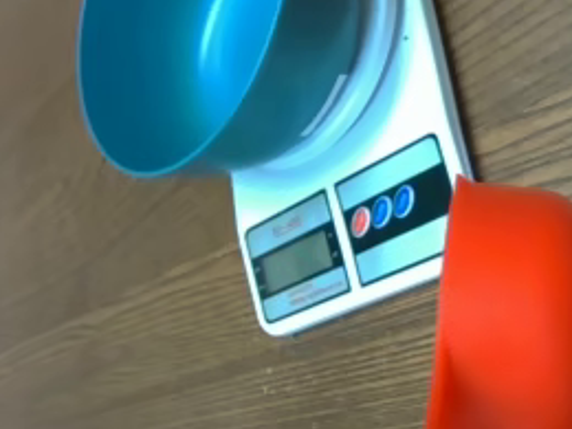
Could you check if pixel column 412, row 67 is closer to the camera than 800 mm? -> yes
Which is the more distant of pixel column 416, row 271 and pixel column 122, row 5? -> I think pixel column 122, row 5.
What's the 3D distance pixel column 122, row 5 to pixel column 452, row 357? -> I'd say 359 mm.
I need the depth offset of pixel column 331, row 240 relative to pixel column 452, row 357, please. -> Roughly 268 mm farther from the camera.
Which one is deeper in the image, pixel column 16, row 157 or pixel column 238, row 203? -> That would be pixel column 16, row 157.
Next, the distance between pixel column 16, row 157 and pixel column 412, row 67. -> About 489 mm.
